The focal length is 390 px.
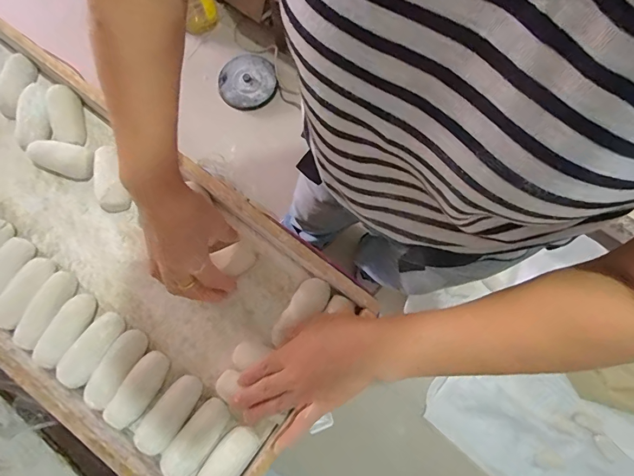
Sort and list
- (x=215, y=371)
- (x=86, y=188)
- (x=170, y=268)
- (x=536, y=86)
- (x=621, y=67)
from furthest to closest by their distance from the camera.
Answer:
(x=86, y=188) → (x=215, y=371) → (x=170, y=268) → (x=536, y=86) → (x=621, y=67)

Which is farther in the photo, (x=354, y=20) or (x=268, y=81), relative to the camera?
(x=268, y=81)

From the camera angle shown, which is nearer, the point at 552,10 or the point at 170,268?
the point at 552,10

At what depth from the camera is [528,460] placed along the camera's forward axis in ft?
3.641

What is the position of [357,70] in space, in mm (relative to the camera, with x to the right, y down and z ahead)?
(23, -96, 224)

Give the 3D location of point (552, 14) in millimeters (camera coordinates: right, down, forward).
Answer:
(98, -93, 163)

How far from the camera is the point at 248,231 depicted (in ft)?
1.636

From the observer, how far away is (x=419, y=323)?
0.326 meters

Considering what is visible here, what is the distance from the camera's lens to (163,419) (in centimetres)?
42.5

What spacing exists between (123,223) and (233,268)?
16.5 centimetres

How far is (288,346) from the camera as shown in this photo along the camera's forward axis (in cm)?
39.6

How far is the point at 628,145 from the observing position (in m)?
0.180

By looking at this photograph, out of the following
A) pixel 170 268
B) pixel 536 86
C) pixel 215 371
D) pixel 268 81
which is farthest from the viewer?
pixel 268 81

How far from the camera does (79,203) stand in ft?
1.665

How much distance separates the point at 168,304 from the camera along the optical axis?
0.478 meters

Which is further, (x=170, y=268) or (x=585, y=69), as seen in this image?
(x=170, y=268)

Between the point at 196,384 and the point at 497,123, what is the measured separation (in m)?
0.406

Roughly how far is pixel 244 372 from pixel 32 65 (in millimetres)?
499

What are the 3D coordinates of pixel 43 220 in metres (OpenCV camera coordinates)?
(-0.352, -0.023, 0.504)

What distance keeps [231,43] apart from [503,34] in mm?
1442

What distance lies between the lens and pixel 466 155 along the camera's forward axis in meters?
0.221

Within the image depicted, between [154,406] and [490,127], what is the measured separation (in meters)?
0.426

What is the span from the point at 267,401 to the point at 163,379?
13.4 cm
